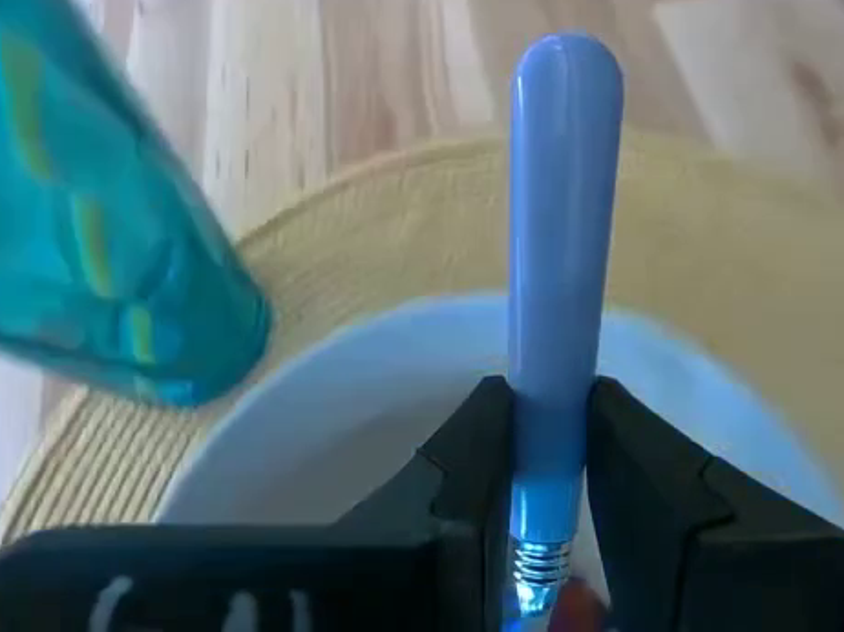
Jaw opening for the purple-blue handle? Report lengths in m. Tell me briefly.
I'd put it at 0.014 m.
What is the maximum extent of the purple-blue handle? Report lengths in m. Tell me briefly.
It's 0.081 m long.
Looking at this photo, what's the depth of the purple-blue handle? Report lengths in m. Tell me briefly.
Roughly 0.077 m from the viewpoint.
